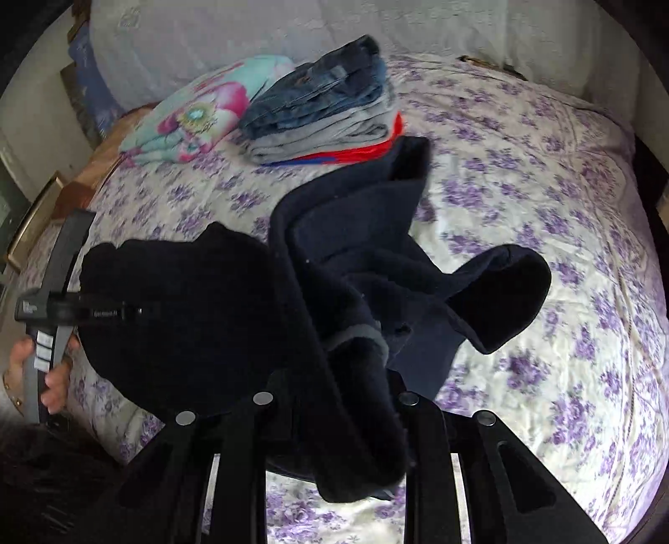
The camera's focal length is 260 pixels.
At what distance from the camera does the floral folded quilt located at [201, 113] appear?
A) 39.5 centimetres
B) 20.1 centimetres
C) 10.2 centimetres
A)
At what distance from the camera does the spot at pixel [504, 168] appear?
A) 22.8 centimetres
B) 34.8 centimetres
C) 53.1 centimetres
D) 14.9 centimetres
B)
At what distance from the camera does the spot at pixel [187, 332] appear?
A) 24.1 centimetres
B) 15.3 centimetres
A)
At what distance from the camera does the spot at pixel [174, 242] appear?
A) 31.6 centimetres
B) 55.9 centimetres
A)
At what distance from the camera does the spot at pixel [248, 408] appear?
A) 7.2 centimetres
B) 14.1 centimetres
A)
